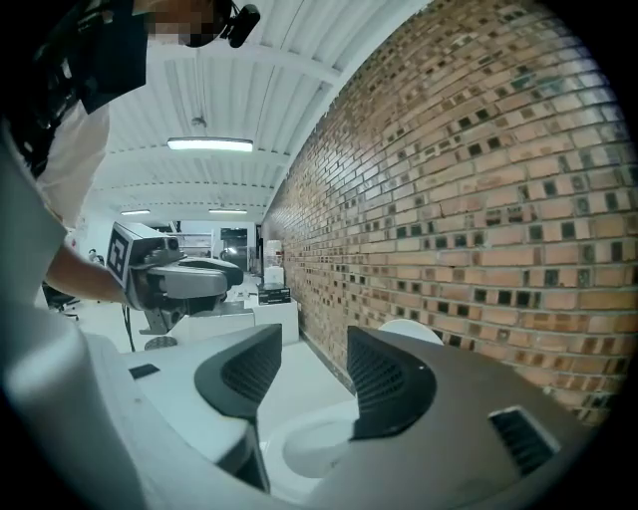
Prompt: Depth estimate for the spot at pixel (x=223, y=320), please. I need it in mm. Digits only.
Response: 1318

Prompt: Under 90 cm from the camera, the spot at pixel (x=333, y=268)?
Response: No

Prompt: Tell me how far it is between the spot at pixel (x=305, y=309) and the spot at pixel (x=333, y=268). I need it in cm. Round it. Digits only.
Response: 80

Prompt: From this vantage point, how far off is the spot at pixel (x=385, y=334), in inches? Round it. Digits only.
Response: 3

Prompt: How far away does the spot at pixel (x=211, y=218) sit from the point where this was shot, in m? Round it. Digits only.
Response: 4.46

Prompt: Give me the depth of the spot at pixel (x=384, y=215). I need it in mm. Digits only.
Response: 714

